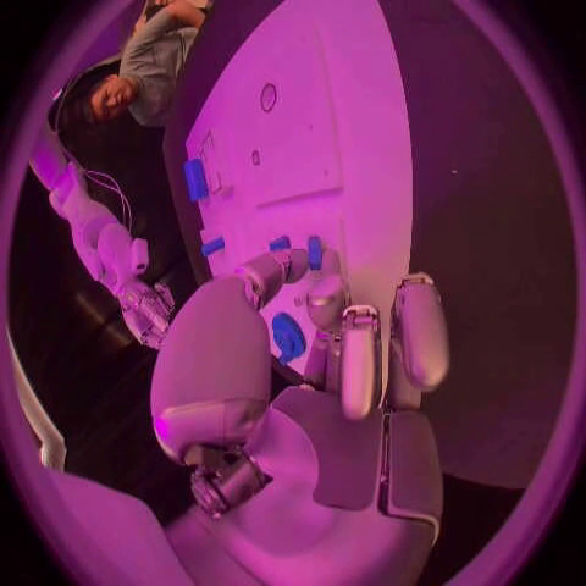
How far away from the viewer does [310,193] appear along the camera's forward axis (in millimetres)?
130

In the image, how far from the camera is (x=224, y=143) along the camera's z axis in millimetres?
167

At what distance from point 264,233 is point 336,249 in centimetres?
9.5

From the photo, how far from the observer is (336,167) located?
0.104 m

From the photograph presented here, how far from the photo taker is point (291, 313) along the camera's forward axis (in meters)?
0.223

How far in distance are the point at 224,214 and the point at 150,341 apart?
10.12 inches

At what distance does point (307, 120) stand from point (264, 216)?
0.320 feet

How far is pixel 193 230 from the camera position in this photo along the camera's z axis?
392mm

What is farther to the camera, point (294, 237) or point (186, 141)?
point (186, 141)

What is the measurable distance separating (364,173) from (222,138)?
183mm

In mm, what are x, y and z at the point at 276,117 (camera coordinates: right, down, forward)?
(-18, -123, 113)

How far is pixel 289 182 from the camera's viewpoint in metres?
0.133

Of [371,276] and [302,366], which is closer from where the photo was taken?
[371,276]

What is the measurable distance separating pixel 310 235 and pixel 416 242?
0.087 meters

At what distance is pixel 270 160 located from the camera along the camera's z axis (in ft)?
0.446

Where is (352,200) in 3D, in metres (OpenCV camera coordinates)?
(0.041, -0.055, 0.112)

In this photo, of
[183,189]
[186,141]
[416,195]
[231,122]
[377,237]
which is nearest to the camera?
[416,195]

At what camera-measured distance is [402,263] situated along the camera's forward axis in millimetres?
106

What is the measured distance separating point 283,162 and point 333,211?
57 millimetres

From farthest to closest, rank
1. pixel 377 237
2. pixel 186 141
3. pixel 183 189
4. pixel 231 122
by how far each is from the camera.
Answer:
pixel 183 189, pixel 186 141, pixel 231 122, pixel 377 237

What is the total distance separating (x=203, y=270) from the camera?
0.457 meters

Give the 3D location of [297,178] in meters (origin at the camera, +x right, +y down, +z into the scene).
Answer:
(0.000, -0.078, 0.127)

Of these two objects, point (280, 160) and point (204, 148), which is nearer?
point (280, 160)
